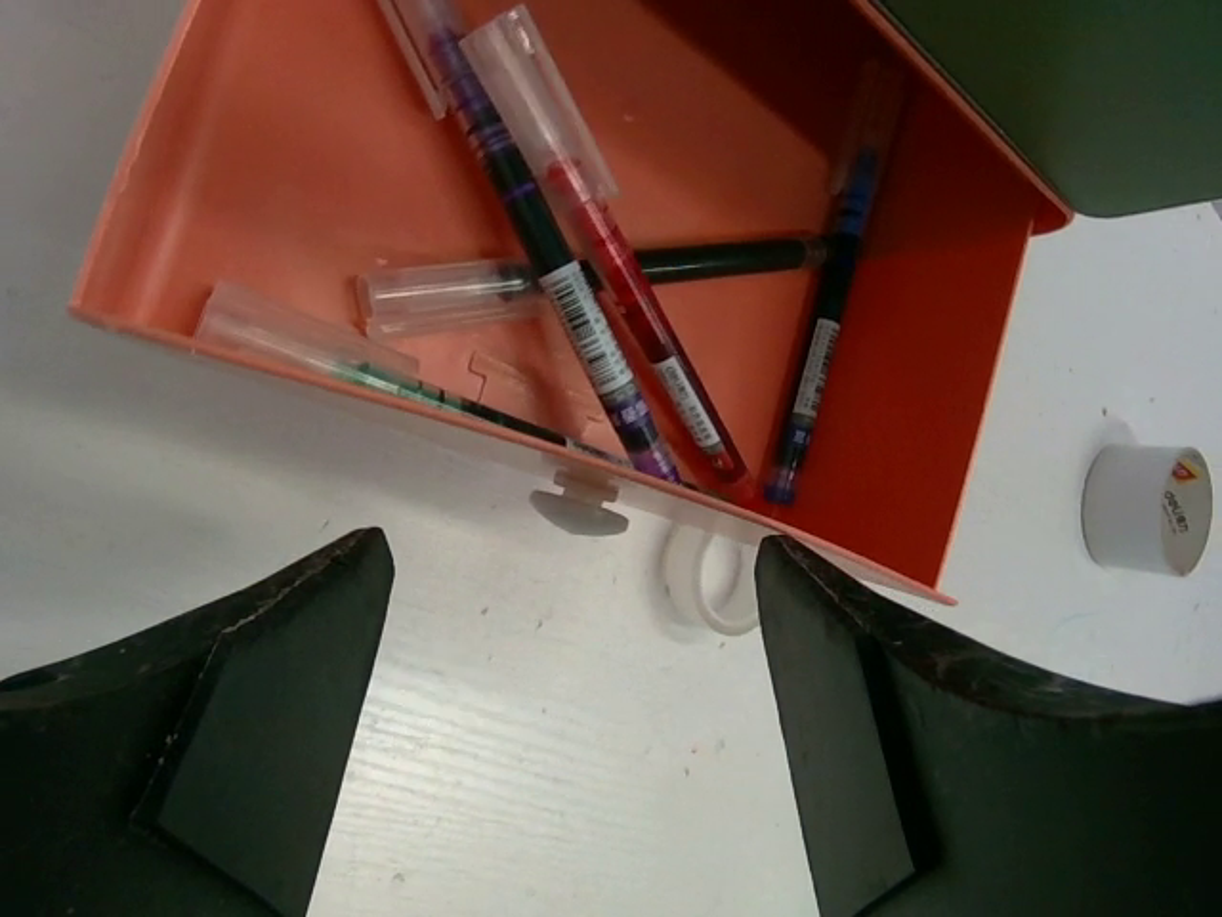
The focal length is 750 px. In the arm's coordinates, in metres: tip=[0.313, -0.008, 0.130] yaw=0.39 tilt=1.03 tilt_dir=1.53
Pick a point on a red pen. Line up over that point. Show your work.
Red pen: pixel (506, 52)
Going straight down, the gripper lands at: (384, 519)
Offset right in the picture ~ -0.008 m, after correcting for the viewing angle (in raw pixels, the point is right of the landing spot)
Offset up in the picture ~ 0.104 m
Picture right, in the arm's axes = (cos(yaw), sin(yaw)) = (cos(0.39), sin(0.39)) = (0.925, 0.380)
Picture up, in the arm's axes = (-sin(yaw), cos(yaw)) = (-0.380, 0.925)
Move = offset right * picture right + offset up * picture up = -0.008 * (0.925, 0.380) + 0.104 * (-0.380, 0.925) = (-0.047, 0.093) m
New position = tip + move = (0.313, -0.008) + (-0.047, 0.093) = (0.266, 0.085) m
Distance to move = sqrt((-0.047)**2 + 0.093**2) = 0.104 m
Lined up to begin with (within 0.02 m)? 0.104 >= 0.02, so no
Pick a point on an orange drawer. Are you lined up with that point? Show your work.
Orange drawer: pixel (291, 167)
Going straight down, the gripper lands at: (384, 519)
Offset right in the picture ~ -0.046 m
Offset up in the picture ~ 0.078 m
Picture right, in the arm's axes = (cos(yaw), sin(yaw)) = (cos(0.39), sin(0.39)) = (0.925, 0.380)
Picture up, in the arm's axes = (-sin(yaw), cos(yaw)) = (-0.380, 0.925)
Move = offset right * picture right + offset up * picture up = -0.046 * (0.925, 0.380) + 0.078 * (-0.380, 0.925) = (-0.072, 0.055) m
New position = tip + move = (0.313, -0.008) + (-0.072, 0.055) = (0.241, 0.047) m
Distance to move = sqrt((-0.072)**2 + 0.055**2) = 0.091 m
Lined up (within 0.02 m)? 0.091 >= 0.02, so no
